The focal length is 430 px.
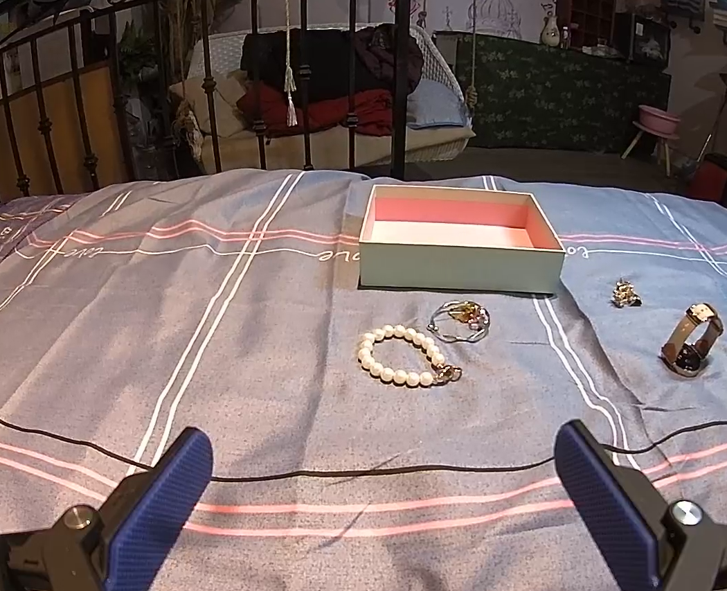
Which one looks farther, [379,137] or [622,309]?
[379,137]

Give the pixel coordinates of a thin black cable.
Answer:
(319,474)

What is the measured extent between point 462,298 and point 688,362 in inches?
8.85

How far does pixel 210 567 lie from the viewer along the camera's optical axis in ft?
0.580

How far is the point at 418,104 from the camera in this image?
158.3cm

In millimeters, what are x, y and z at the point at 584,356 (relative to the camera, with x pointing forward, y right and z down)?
(323, 186, 51)

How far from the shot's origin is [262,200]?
57.0 cm

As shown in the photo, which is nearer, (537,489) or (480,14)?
(537,489)

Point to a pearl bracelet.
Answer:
(386,337)

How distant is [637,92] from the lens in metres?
2.430

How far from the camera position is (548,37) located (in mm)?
2494

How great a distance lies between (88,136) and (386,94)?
1.141 metres

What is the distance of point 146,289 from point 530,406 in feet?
1.225

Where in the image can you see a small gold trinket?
[626, 294]

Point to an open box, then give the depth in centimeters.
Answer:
(459, 260), 39.2 centimeters

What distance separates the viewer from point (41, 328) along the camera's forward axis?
34.6 centimetres

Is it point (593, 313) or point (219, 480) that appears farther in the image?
point (593, 313)

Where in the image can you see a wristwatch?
(691, 341)

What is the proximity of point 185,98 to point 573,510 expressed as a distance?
167.5cm

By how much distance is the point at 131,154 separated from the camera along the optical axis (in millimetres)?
918

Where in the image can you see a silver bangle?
(459, 320)

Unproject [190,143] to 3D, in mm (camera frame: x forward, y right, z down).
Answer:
(1402, -640, -560)

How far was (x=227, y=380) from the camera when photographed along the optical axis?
0.298 metres
